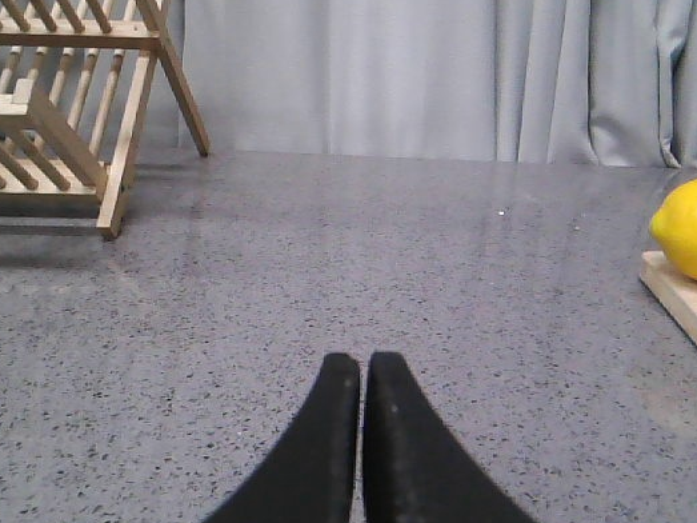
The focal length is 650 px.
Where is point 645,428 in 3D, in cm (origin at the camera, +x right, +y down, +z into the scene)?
(12.9, 7.2, 29.1)

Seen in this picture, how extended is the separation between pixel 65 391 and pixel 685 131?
26.69 inches

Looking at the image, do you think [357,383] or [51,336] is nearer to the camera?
[357,383]

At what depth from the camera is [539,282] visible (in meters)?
0.436

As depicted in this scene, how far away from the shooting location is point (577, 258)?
1.564 ft

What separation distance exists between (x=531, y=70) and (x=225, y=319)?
49.5 centimetres

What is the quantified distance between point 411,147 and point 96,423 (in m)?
0.547

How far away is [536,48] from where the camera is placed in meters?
0.702

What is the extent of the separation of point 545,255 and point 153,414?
303 mm

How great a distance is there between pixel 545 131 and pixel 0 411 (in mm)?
617

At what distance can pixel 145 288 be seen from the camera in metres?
0.420

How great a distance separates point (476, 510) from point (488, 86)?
2.338 ft

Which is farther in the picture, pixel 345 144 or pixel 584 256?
pixel 345 144

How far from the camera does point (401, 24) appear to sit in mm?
723

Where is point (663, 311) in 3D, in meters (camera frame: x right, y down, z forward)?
(0.189, 0.030, 0.395)

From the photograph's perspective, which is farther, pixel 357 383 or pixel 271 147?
pixel 271 147

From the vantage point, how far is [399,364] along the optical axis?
0.355 feet

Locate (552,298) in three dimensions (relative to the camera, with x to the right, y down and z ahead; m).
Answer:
(0.128, 0.023, 0.414)

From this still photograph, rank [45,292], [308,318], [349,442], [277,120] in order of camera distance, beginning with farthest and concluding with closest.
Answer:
[277,120]
[45,292]
[308,318]
[349,442]

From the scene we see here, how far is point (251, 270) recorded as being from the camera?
0.449 m

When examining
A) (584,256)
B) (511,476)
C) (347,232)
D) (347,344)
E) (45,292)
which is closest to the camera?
(511,476)

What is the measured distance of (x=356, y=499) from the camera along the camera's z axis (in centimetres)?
11.0

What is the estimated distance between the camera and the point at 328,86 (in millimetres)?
762
